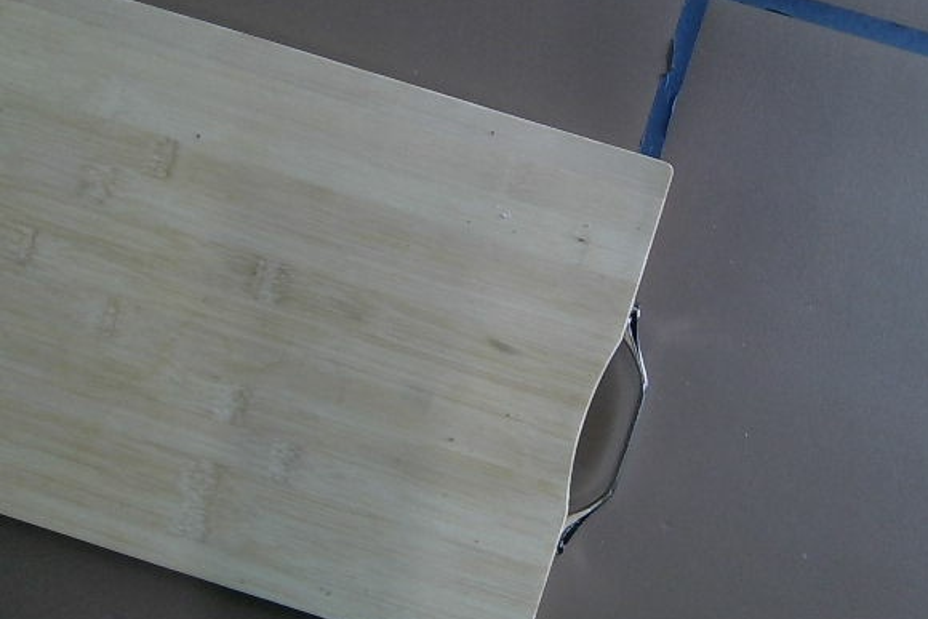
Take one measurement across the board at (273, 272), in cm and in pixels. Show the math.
Actual span ≈ 24.1 cm
Endpoints: (183, 569), (337, 65)
Apparent span = √((337 - 183)² + (569 - 65)²) = 527 px
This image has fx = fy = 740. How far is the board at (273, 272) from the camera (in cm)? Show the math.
Distance = focal length · actual span / apparent span = 740 · 24.1 / 527 = 33.8 cm
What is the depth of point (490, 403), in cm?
33.3
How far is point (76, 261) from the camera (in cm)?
33.7
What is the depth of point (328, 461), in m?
0.335
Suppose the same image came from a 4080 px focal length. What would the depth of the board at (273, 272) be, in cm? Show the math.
Distance = focal length · actual span / apparent span = 4080 · 24.1 / 527 = 186.6 cm
